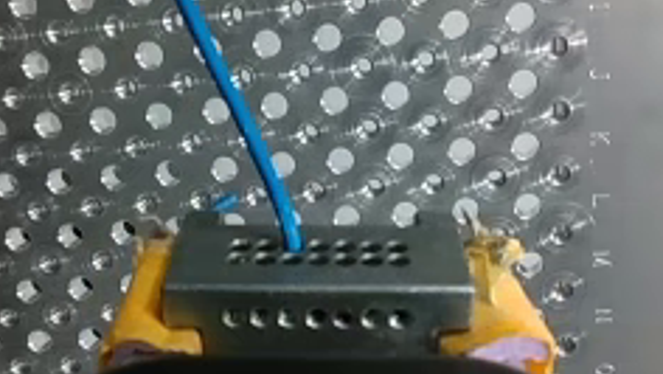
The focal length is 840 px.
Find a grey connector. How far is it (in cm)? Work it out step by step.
Pixel: (313, 274)
Edge pixels: (167, 283), (473, 286)
Apparent span = √((473 - 167)² + (286 - 283)²) = 306 px
Real span ≈ 4.4 cm
Distance from the camera = focal length · real span / apparent span = 840 · 4.4 / 306 = 12.1 cm
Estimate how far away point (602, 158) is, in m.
0.273
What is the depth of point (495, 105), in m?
0.273
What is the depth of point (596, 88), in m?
0.267
